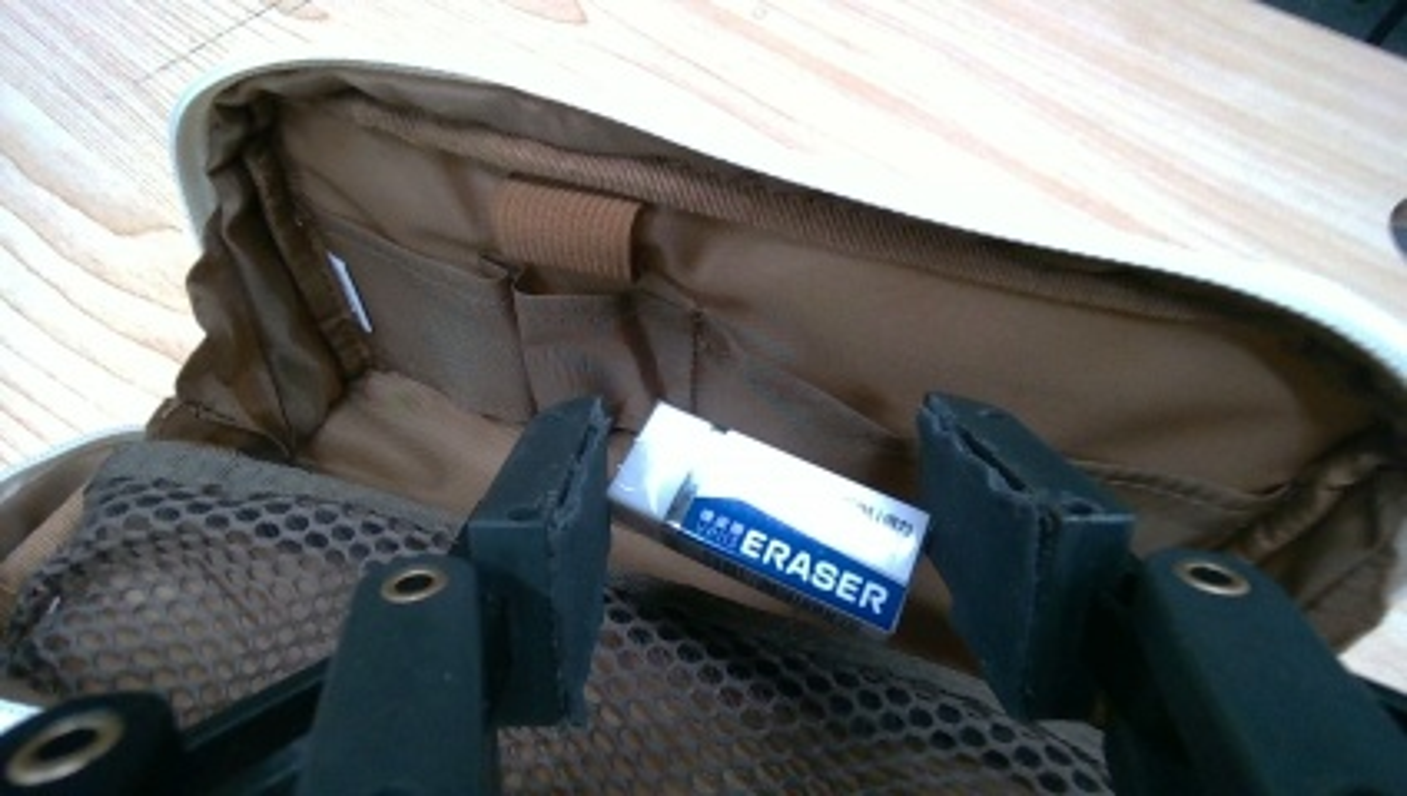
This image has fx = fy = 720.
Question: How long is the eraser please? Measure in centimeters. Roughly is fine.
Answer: 4

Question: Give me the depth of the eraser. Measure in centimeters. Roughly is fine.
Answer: 8

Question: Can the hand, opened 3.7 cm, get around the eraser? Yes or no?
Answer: Yes

